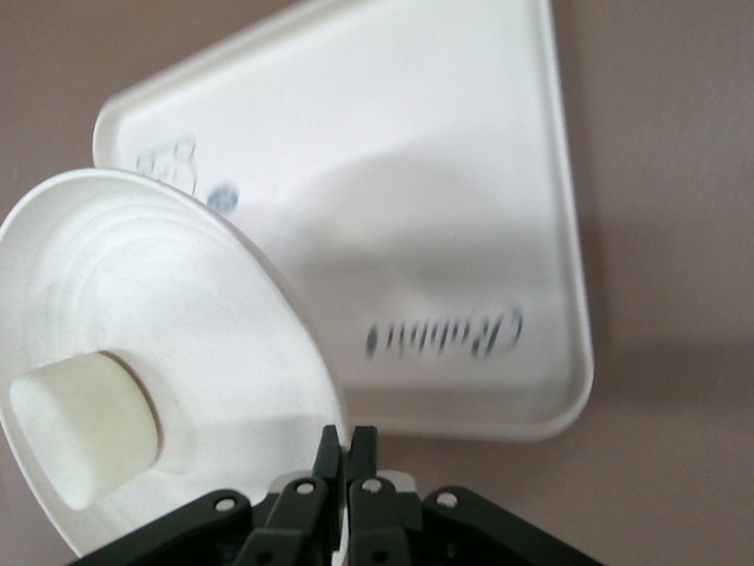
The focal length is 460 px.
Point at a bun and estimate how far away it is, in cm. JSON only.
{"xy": [83, 430], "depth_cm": 18.3}
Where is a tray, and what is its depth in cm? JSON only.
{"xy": [447, 177], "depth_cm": 22.0}
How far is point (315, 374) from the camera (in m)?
0.161
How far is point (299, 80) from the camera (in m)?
0.251
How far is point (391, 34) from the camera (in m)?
0.222
